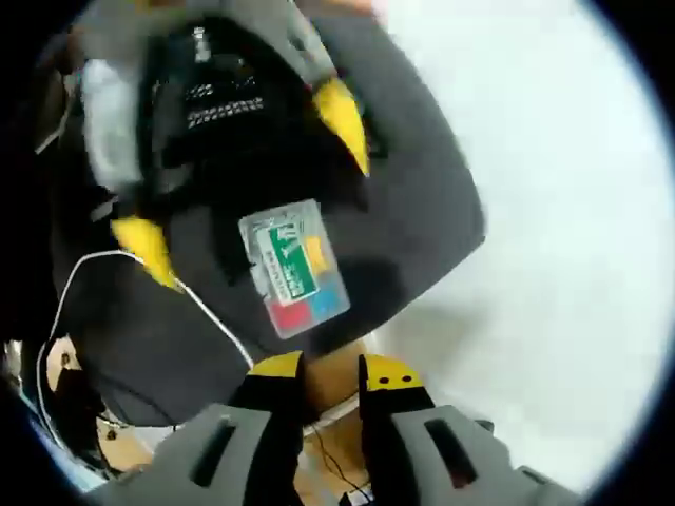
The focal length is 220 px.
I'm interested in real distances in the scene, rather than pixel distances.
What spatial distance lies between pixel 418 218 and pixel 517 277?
12.17 inches

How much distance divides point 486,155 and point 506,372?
1.799 feet

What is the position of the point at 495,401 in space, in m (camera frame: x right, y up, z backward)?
(0.495, -0.462, -0.439)

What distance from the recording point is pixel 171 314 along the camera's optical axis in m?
0.151

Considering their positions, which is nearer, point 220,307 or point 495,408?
point 220,307

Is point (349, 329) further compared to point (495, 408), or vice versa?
point (495, 408)

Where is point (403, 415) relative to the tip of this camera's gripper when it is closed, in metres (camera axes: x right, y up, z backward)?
(0.010, 0.003, 0.073)

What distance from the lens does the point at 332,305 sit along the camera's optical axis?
20.8 centimetres

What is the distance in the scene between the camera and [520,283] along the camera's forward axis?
351 mm

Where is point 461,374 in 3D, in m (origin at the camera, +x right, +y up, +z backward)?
(0.408, -0.398, -0.560)

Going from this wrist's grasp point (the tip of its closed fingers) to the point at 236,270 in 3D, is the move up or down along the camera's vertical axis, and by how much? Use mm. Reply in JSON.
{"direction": "up", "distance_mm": 40}

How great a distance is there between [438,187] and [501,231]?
0.684 feet

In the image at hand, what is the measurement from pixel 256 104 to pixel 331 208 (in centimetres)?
13.2

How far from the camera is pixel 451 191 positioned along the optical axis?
12.60 inches

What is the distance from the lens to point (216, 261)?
16.9cm

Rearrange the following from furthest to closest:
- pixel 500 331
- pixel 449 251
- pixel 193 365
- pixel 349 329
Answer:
pixel 500 331 > pixel 449 251 > pixel 349 329 > pixel 193 365

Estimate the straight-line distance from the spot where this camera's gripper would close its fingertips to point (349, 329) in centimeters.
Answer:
9.5

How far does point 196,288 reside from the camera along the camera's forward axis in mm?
162

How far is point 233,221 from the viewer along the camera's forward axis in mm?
172

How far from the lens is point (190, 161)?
0.480 feet

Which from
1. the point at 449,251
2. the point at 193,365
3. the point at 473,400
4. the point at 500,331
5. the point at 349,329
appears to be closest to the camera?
the point at 193,365

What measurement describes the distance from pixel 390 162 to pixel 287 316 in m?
0.210

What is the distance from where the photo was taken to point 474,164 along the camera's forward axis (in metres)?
0.371

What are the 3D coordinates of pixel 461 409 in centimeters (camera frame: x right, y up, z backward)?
(47.4, -59.4, -58.4)

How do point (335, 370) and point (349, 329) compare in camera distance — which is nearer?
point (349, 329)

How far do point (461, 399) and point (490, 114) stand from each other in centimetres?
85.3

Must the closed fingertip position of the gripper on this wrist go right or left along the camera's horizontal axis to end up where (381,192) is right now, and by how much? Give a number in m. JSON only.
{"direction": "right", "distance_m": 0.040}
